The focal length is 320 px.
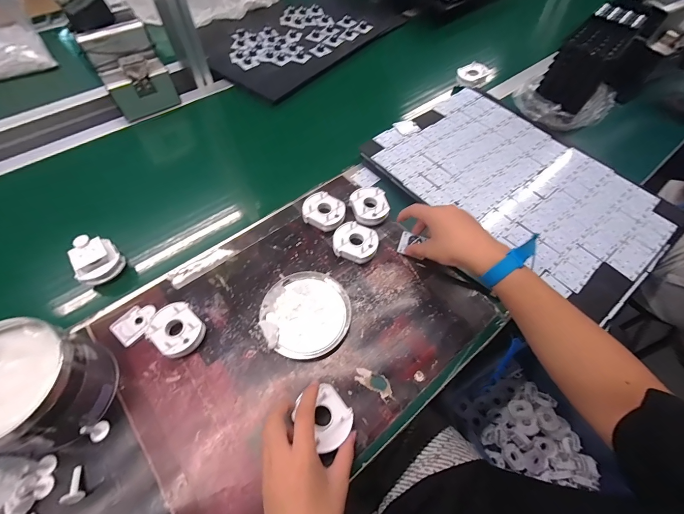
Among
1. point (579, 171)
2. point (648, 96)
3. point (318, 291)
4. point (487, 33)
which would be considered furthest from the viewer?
point (487, 33)

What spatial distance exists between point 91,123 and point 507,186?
0.994 meters

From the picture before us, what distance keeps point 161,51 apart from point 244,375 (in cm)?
91.2

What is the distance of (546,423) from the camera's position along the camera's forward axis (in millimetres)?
984

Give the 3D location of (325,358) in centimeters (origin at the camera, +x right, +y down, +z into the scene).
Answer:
(-2.3, 13.9, 43.6)

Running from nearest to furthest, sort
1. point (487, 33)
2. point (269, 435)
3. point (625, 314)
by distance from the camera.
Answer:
1. point (269, 435)
2. point (625, 314)
3. point (487, 33)

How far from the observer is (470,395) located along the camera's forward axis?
1.072 meters

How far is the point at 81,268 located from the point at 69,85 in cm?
67.7

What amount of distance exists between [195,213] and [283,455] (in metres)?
0.890

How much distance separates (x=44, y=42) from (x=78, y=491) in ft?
3.490

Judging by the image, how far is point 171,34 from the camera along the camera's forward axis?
717 millimetres

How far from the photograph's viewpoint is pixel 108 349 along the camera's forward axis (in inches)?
17.04

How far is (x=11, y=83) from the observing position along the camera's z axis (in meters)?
0.787

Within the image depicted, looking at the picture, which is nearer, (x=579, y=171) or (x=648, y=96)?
(x=579, y=171)

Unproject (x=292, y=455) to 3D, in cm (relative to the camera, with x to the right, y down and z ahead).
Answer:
(-4.9, 19.6, 31.2)

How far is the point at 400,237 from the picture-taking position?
0.530 m

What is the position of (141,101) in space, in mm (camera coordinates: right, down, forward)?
(-427, -330, 672)

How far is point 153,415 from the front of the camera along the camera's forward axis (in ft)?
1.289

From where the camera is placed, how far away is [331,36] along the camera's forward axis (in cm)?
87.2

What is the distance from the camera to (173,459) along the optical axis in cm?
37.1

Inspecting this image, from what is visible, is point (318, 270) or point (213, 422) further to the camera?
point (318, 270)

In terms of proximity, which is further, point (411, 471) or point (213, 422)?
point (411, 471)

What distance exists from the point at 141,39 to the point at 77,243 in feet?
1.492
